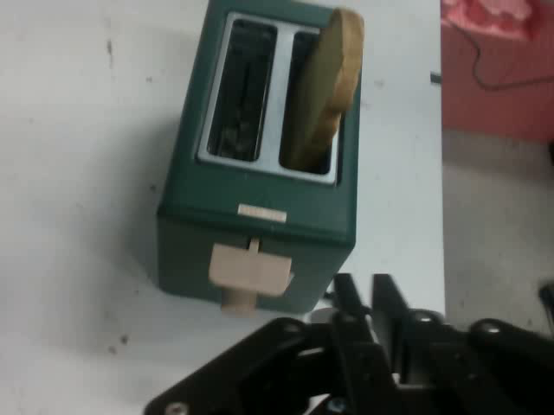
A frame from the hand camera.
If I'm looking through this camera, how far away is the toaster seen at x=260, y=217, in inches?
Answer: approximately 12.7 in
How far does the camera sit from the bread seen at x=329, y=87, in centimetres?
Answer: approximately 33.7 cm
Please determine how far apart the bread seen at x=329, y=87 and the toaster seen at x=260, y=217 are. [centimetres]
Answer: approximately 9.5 cm
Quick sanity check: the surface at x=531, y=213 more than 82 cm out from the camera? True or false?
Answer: true
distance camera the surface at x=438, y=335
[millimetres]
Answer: approximately 131 mm
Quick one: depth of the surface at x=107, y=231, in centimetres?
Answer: approximately 47.7 cm
